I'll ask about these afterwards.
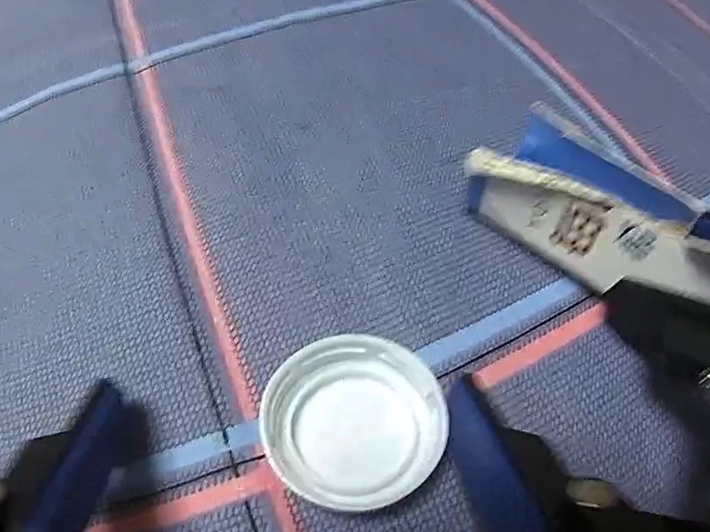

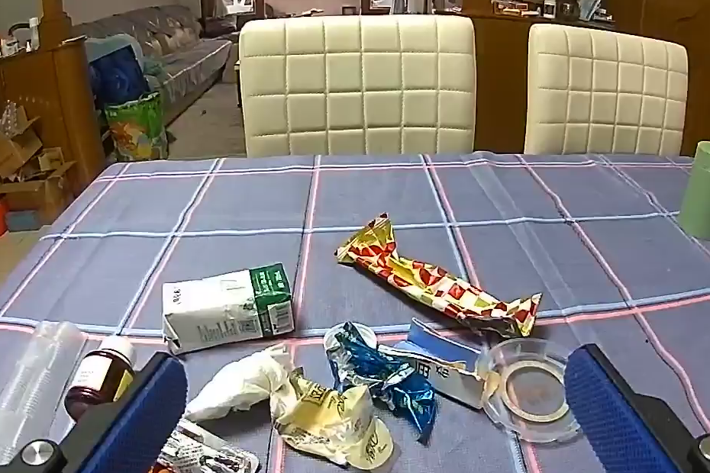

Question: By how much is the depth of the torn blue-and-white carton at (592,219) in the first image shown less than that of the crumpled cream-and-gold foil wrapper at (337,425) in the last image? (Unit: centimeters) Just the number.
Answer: 14.7

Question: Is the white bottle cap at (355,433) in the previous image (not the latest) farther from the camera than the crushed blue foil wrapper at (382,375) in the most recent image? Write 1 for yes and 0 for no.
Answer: 0

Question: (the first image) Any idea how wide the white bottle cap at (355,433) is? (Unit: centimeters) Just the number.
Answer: 4.1

